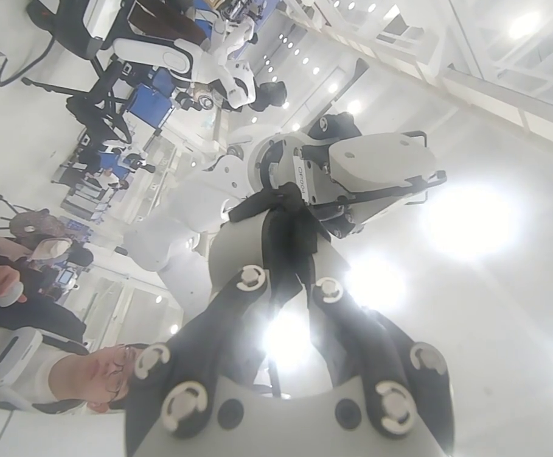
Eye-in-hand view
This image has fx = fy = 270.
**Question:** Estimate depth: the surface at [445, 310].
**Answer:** 12.8 feet.

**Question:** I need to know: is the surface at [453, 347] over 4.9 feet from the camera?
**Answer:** Yes

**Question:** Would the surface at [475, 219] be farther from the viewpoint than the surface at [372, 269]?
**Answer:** No

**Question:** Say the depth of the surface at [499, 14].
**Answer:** Roughly 13.9 feet from the viewpoint.

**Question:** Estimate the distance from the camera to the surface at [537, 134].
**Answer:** It's roughly 12.5 feet from the lens.

